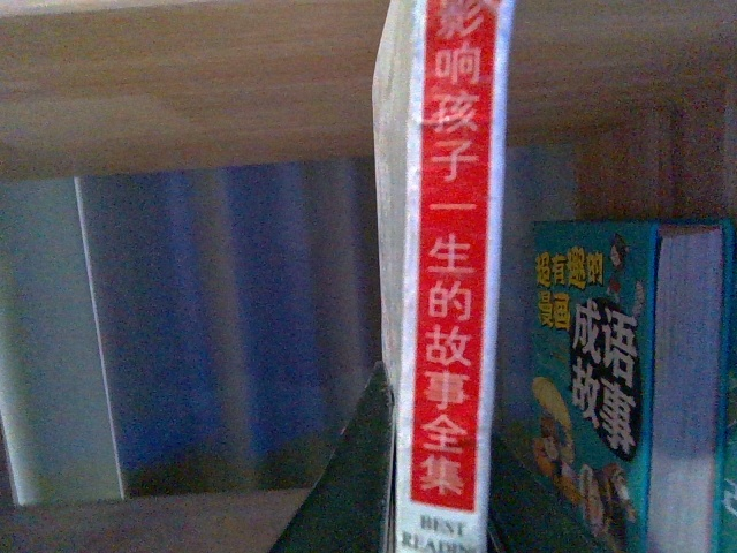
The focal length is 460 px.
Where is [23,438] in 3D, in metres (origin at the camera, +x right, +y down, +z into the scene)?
(-0.394, 0.178, 0.521)

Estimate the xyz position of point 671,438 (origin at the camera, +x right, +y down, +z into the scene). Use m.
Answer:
(0.160, 0.082, 0.240)

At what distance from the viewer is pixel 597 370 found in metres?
0.293

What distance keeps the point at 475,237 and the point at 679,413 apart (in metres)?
0.241

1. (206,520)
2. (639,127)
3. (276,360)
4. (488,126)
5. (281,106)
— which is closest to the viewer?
(488,126)

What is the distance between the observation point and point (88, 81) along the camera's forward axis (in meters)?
0.171

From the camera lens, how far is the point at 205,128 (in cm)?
27.5

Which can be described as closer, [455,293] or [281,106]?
[455,293]

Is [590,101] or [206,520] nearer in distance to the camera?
[590,101]

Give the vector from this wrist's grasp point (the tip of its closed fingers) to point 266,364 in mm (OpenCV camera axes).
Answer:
(-130, 77, 448)

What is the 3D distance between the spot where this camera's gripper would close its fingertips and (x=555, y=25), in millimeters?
128

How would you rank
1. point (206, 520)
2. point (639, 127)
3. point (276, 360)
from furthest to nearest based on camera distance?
1. point (276, 360)
2. point (206, 520)
3. point (639, 127)

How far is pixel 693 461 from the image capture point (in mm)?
241

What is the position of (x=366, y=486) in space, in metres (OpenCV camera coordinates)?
(0.000, 0.031, 0.069)

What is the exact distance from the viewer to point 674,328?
0.232 m

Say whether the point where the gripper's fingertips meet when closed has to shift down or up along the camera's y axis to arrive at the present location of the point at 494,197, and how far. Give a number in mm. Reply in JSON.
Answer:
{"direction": "up", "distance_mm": 33}

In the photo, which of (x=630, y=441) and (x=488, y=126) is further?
(x=630, y=441)

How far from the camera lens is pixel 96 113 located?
0.218 meters

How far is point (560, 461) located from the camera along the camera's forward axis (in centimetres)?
35.6

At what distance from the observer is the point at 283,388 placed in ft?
1.820

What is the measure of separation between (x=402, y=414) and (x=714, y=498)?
0.269m

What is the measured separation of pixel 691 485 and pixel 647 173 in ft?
0.629

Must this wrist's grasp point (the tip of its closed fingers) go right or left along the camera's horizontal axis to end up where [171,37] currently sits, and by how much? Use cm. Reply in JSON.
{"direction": "left", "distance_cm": 6.9}

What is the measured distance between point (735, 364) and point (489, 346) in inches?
9.33

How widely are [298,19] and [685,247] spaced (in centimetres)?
21.3

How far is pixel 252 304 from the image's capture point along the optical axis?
539 mm

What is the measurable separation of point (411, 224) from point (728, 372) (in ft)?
0.817
